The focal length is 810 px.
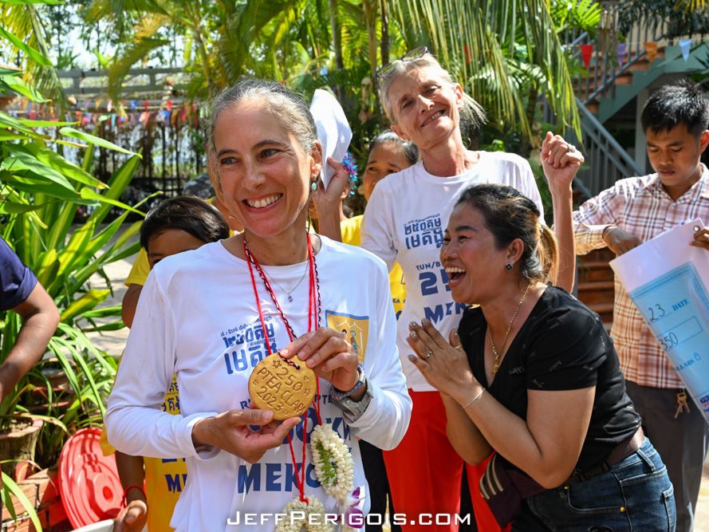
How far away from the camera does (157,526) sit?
7.19ft

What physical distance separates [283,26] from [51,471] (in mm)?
8511

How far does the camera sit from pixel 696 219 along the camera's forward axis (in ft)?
9.27

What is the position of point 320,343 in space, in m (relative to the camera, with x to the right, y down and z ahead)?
(-0.06, 0.14, 1.42)

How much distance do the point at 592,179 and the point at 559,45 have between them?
5.97m

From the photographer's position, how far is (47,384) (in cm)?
382

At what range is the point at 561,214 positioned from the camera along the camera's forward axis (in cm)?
291

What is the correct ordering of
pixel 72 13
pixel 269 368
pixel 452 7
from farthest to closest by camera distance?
pixel 72 13 > pixel 452 7 > pixel 269 368

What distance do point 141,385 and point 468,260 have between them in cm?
108

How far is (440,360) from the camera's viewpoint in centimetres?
219

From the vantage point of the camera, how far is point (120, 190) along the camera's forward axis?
171 inches

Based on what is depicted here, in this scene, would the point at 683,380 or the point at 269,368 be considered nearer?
the point at 269,368

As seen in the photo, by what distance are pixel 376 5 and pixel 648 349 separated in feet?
18.5

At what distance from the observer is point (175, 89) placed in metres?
16.3

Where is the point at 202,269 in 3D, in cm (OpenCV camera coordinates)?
(-30, 1, 159)

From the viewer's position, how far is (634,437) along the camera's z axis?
7.22 ft

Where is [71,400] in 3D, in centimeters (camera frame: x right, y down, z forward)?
(-142, 67, 406)

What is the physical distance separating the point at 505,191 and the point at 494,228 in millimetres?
142

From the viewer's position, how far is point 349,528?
5.27ft

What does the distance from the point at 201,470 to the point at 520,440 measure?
0.91 meters

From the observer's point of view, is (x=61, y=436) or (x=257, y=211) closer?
(x=257, y=211)

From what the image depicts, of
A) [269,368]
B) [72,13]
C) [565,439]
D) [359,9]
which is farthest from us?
[72,13]

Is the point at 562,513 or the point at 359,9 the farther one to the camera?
the point at 359,9
